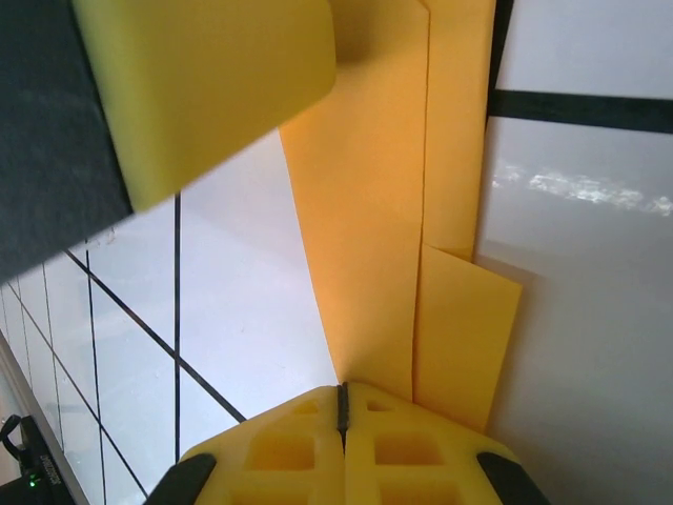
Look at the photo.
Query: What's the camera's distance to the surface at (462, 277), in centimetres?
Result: 7.0
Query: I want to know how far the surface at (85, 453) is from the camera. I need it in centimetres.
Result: 29.4
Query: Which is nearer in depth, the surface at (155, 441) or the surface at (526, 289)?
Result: surface at (526, 289)
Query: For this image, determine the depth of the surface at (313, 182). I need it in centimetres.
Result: 8.9
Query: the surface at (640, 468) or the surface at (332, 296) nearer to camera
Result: surface at (640, 468)
